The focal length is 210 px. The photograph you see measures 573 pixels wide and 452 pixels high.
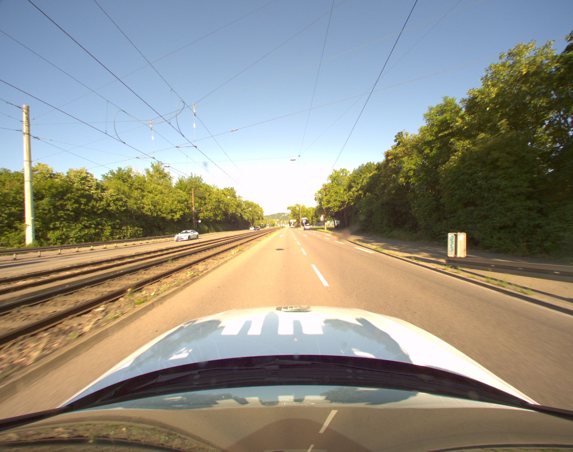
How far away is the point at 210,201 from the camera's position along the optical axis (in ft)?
206

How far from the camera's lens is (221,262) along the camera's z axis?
833 centimetres

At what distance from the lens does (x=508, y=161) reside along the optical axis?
29.1ft

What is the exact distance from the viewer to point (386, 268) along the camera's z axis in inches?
277

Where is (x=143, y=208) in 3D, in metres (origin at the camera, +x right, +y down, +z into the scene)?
(-25.66, -2.74, 37.36)

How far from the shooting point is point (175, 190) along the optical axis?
45.2 meters

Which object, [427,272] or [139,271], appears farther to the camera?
[139,271]

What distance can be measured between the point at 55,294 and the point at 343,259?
28.2ft

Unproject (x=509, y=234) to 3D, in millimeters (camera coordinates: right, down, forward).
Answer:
(9158, 384, 8976)

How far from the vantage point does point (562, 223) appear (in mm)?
7141

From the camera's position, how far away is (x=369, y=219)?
86.5 feet

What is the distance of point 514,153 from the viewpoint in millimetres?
9112

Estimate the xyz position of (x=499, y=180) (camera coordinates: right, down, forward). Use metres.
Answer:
(8.37, -1.74, 8.59)

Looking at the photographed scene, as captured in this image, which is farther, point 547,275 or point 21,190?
point 21,190

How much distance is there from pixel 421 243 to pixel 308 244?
7455 millimetres

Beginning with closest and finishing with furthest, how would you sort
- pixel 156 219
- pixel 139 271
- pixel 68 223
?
pixel 139 271, pixel 68 223, pixel 156 219

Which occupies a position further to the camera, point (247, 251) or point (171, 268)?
point (247, 251)

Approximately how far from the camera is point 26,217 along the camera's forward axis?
18464mm

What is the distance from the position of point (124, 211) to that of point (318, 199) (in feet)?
187

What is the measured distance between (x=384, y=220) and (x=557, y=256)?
49.3 ft

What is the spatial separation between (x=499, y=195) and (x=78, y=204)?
116 ft

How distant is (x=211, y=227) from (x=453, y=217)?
214 feet

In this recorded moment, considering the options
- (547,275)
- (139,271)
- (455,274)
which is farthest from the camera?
(139,271)
